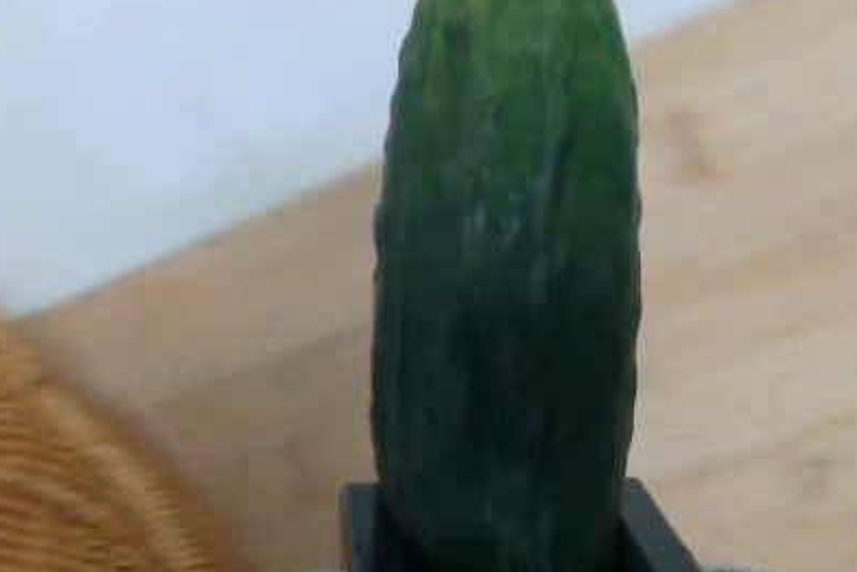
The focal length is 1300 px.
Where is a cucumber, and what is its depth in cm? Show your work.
Position in the image: (507, 213)
Endpoints: (375, 318), (639, 324)
Span in the image = √((639 - 375)² + (324 - 318)²) = 264 px
Physical span ≈ 3.3 cm
Depth = focal length · physical span / span in the image = 1300 · 3.3 / 264 = 16.2 cm
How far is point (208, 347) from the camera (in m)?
0.398
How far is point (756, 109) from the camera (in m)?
0.351
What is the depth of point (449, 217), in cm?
15.5
